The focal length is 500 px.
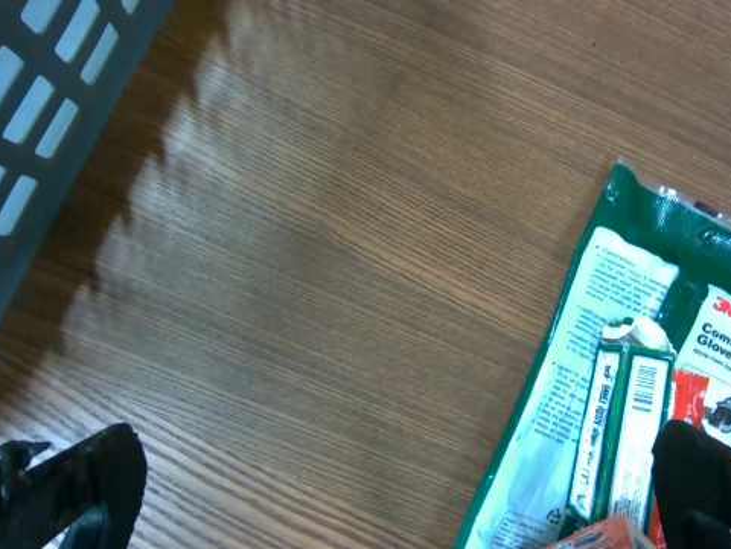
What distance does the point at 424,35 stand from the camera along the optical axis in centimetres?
28.2

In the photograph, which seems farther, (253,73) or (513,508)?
(253,73)

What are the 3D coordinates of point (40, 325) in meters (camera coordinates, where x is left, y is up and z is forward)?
(0.166, -0.026, 0.264)

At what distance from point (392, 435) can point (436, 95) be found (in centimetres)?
19.0

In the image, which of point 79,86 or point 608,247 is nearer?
point 79,86

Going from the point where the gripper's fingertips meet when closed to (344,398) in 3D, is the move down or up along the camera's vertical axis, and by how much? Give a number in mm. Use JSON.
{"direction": "down", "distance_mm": 32}

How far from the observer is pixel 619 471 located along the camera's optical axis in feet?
0.744

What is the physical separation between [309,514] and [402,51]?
258 mm

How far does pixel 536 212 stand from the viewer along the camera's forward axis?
27.4 cm

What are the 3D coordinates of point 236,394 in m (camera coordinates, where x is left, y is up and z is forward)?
(0.066, -0.062, 0.263)

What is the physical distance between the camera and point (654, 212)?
0.270 metres

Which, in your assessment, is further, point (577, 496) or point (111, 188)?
point (111, 188)

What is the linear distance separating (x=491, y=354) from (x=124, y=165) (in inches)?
8.72

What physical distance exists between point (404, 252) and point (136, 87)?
170 millimetres

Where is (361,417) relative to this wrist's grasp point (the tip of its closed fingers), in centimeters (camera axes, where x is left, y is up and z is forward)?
(0.8, -4.2, 16.8)

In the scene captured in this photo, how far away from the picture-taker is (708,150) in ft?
0.920

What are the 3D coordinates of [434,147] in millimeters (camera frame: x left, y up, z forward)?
(-39, 71, 276)

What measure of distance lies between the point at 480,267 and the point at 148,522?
0.217 meters

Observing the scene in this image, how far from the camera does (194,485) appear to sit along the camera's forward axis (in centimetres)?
25.9

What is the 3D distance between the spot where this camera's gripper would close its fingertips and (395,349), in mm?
172

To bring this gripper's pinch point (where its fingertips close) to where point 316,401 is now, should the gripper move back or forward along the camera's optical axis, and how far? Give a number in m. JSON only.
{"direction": "forward", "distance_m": 0.168}

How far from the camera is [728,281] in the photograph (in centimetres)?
26.3

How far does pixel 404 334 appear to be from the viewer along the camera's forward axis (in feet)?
0.876

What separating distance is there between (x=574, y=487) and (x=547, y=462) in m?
0.017

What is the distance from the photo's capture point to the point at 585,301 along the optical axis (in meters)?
0.259
